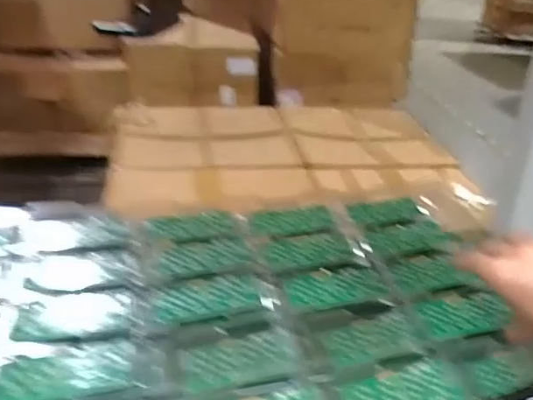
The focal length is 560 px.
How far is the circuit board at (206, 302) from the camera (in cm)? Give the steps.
Edge pixels: (151, 309), (259, 289)
Physical span: about 10.0 cm
Span in the image = sqrt((259 - 151)^2 + (309 - 289)^2) = 110 px
Depth = focal length * physical span / span in the image = 560 * 10.0 / 110 = 50.9 cm
